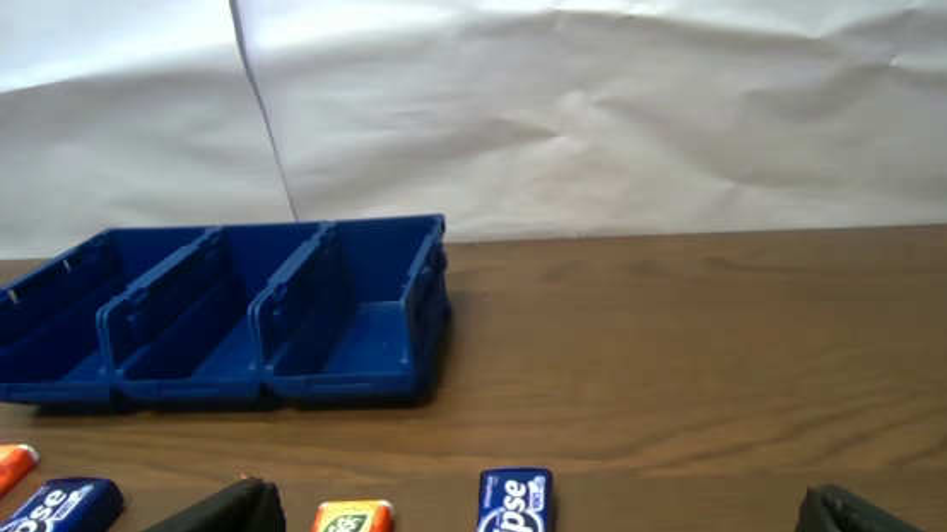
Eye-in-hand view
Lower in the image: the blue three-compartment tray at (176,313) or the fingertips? the fingertips
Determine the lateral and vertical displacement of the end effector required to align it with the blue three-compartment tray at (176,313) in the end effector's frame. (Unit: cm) left 27.9 cm, down 12.3 cm
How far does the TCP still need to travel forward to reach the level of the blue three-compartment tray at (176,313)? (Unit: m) 0.286 m
